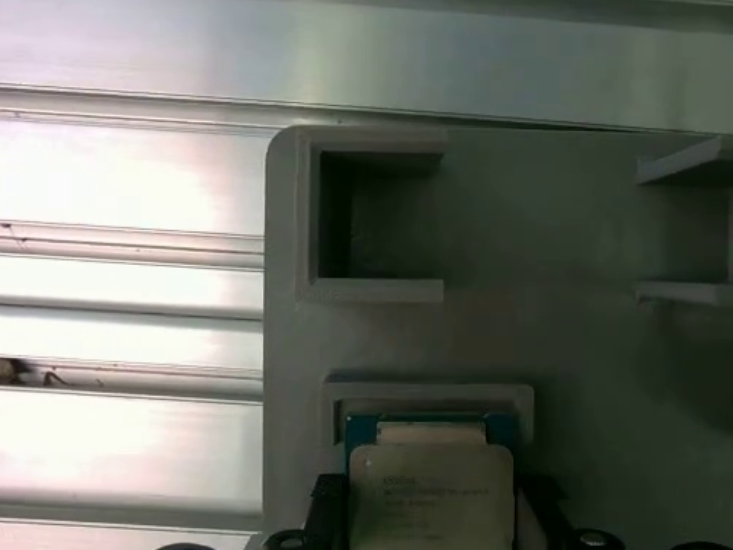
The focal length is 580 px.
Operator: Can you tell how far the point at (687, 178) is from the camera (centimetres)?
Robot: About 14.8 cm.
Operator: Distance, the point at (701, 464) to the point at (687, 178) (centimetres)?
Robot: About 8.5 cm.
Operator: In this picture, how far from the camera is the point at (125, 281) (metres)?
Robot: About 0.174 m.
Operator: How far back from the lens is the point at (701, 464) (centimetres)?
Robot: About 16.4 cm.
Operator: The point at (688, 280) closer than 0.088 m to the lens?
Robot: No.
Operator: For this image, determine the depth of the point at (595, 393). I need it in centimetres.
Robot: About 16.4 cm.
